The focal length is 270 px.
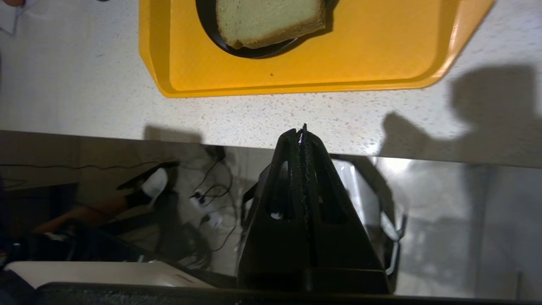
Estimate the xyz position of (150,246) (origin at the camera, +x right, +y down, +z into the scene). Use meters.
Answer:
(-0.663, 0.511, 1.483)

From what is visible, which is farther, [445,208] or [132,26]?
[445,208]

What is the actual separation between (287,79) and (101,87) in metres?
0.379

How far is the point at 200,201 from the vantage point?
1359 mm

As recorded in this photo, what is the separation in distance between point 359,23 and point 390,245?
0.758 m

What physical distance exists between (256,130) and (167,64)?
0.183 m

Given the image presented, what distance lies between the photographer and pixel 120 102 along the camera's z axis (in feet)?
1.560

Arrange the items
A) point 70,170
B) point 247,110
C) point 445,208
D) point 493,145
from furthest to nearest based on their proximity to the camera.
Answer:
point 70,170, point 445,208, point 247,110, point 493,145

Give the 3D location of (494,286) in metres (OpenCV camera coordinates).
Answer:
(0.679, 0.410, 0.828)

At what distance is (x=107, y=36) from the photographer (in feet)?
1.589

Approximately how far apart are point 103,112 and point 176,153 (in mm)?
1014

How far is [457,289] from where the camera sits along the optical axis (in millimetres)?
872

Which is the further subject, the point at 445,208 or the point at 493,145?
the point at 445,208

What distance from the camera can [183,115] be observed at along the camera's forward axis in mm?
405

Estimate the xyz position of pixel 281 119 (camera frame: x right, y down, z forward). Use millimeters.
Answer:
(11, -41, 329)

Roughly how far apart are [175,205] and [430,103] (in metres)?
1.391

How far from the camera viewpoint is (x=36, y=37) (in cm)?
62.0

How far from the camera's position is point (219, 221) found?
4.259 feet

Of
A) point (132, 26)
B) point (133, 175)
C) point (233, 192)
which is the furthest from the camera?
point (133, 175)

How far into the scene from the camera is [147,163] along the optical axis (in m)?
1.565

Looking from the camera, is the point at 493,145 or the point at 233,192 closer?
the point at 493,145

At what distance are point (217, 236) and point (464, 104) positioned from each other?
122.5 cm

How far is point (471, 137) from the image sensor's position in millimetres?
243
